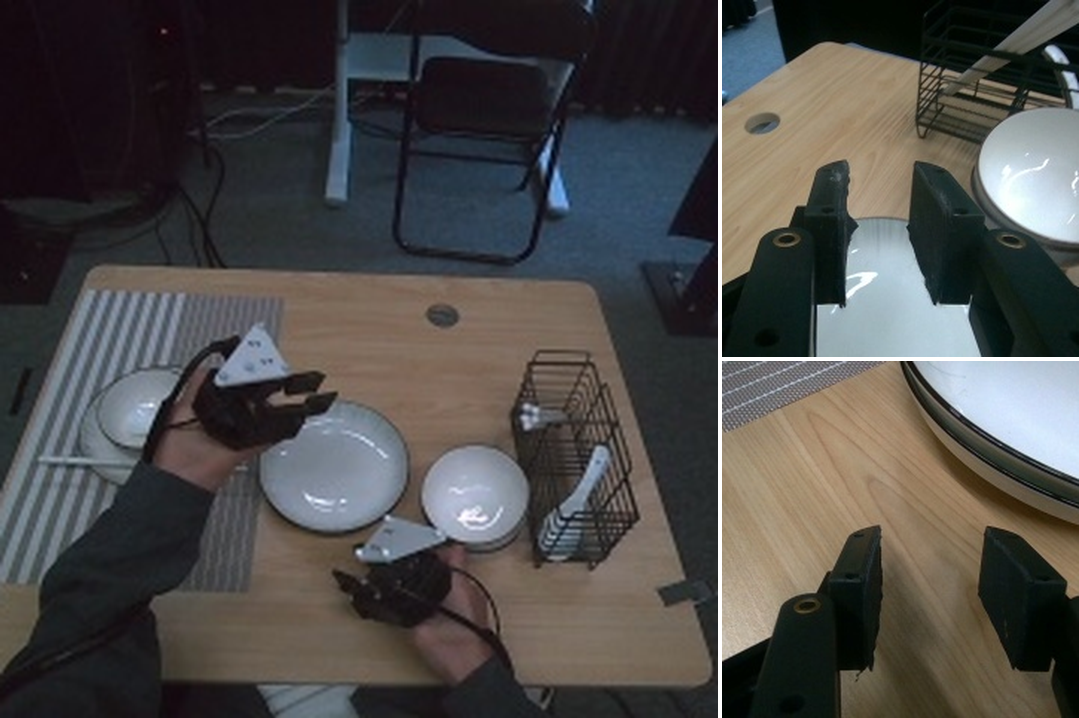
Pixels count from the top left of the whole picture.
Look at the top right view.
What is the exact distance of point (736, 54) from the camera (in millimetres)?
1848

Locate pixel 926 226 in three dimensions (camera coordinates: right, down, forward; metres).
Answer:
(0.007, 0.013, 0.092)

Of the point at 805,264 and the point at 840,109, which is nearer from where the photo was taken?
the point at 805,264

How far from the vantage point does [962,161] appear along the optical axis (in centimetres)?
38.8

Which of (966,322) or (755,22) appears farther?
(755,22)

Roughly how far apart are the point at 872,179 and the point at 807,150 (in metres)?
0.095

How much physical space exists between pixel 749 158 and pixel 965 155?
0.261 meters

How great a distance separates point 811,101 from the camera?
463 millimetres

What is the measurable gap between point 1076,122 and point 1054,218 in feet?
0.279

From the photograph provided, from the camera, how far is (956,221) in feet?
0.252

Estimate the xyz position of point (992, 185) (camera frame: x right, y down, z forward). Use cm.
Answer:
(6.6, 0.5, 25.3)

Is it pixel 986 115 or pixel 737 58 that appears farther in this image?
pixel 737 58

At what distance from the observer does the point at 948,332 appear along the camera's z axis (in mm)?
246

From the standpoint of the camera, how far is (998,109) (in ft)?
1.479

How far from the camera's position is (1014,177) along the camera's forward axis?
0.855 feet

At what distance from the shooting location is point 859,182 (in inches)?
14.12

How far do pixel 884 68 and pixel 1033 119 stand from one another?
0.311 m
